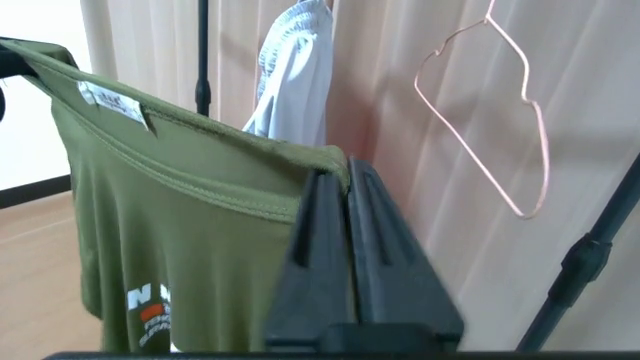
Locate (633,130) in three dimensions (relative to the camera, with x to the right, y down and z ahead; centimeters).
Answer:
(48.5, -7.8, 49.0)

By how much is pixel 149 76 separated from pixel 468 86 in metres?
0.92

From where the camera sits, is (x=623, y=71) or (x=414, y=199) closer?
(x=623, y=71)

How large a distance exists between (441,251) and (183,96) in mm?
834

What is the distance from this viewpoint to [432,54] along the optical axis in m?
0.57

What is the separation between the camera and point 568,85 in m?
0.50

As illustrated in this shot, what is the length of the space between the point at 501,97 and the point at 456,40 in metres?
0.12

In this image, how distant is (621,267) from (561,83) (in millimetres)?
359

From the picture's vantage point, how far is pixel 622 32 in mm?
446

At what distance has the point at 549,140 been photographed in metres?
0.54

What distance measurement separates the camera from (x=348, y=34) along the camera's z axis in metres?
0.63

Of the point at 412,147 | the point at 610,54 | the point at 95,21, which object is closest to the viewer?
the point at 610,54

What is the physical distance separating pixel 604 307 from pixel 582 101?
1.358ft

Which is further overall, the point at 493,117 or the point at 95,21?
the point at 95,21

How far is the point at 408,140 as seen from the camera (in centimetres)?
66.3

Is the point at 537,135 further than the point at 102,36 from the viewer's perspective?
No

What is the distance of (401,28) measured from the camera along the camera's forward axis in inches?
22.86

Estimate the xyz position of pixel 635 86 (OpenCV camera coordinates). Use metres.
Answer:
(0.463, -0.138, 0.466)

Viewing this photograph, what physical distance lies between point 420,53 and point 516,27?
150 mm

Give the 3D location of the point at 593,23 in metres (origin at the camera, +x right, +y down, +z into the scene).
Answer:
(0.395, -0.226, 0.457)

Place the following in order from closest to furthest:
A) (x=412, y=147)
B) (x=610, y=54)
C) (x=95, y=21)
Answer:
(x=610, y=54) → (x=412, y=147) → (x=95, y=21)

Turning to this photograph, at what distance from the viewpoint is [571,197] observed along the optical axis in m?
0.56

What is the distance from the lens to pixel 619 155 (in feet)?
1.68
